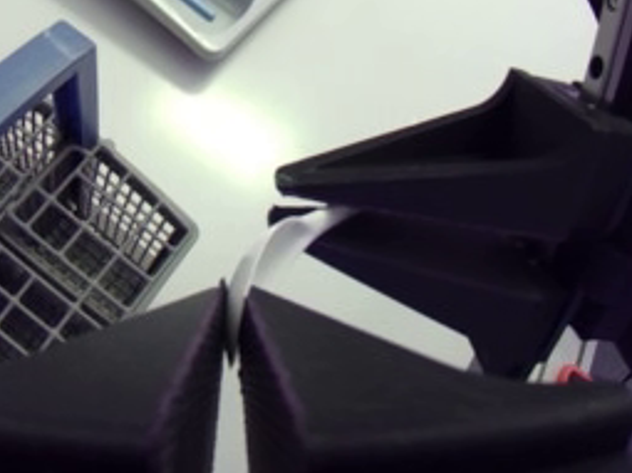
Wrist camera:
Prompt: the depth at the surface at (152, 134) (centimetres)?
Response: Approx. 38.1 centimetres.

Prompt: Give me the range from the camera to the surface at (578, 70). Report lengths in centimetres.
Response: Approx. 63.1 centimetres.

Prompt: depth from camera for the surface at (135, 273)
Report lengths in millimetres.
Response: Approx. 238 millimetres.

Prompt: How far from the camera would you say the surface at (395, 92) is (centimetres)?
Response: Approx. 48.7 centimetres.

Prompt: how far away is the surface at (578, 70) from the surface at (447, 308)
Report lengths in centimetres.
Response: Approx. 60.5 centimetres.

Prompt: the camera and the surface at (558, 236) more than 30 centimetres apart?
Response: No.

